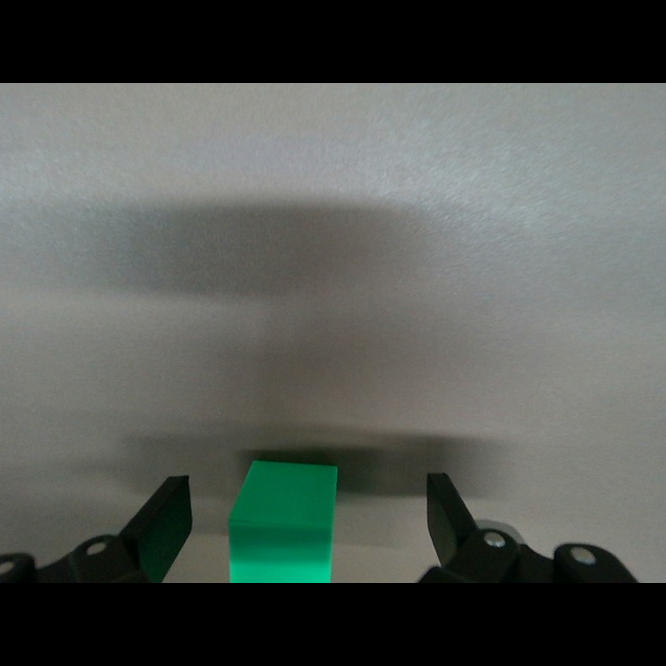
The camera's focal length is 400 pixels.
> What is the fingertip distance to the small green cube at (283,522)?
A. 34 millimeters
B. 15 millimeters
A
